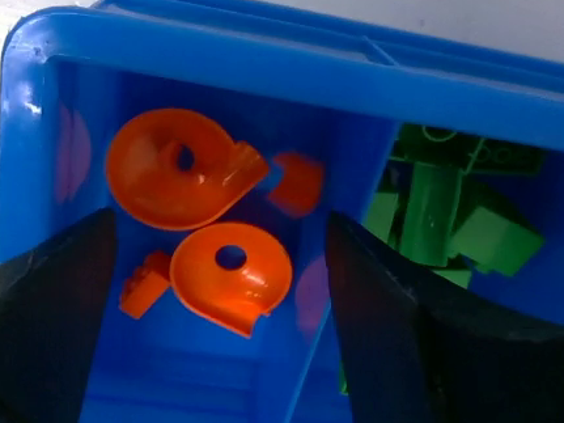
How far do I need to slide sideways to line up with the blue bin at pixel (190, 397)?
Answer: Left: 1.6 centimetres.
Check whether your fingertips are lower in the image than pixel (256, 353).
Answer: No.
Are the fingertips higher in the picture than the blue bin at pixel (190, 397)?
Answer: Yes.
